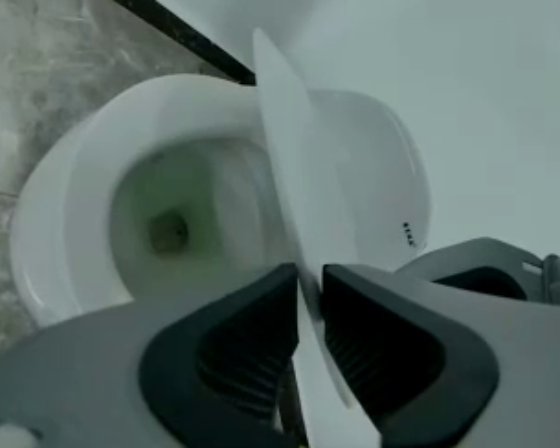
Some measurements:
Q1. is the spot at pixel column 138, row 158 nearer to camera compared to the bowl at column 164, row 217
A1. Yep.

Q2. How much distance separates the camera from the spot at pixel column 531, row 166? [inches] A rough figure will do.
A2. 23 in.

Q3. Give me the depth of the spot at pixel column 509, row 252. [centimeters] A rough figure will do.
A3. 14 cm.

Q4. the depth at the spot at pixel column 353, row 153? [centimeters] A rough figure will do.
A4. 54 cm.

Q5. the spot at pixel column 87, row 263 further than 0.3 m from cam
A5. Nope.

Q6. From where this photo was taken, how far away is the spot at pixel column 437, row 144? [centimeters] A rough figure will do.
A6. 73 cm.

